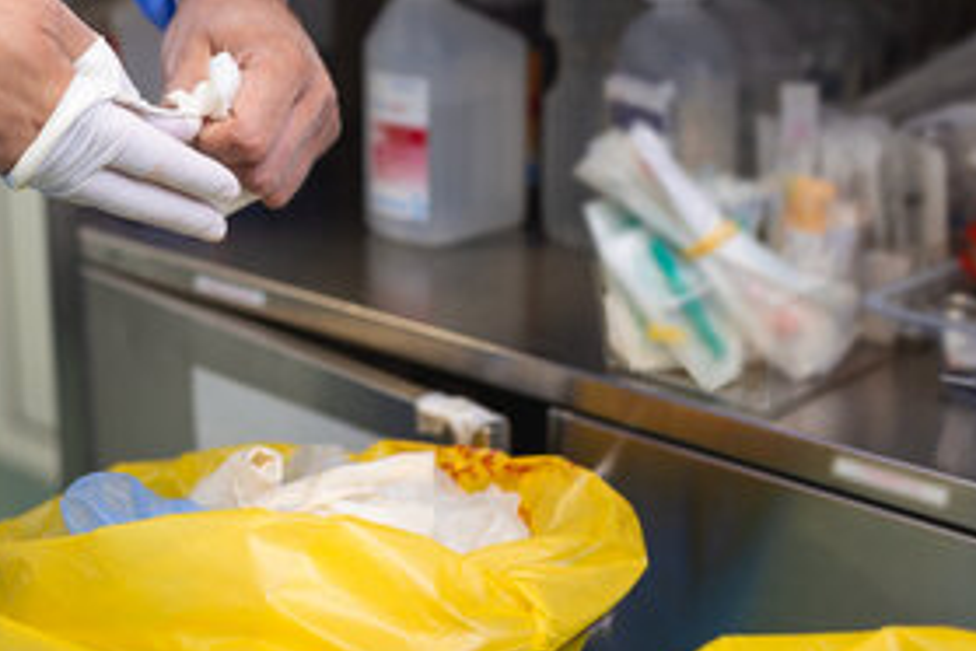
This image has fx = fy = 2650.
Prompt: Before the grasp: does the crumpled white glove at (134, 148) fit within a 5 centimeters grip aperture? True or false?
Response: false

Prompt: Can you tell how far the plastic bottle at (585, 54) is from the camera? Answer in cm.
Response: Estimated at 176.6 centimeters.

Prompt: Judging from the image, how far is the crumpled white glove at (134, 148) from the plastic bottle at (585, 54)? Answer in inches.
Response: roughly 24.5 inches

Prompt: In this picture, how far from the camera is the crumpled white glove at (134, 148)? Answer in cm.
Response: Approximately 122.1 centimeters.

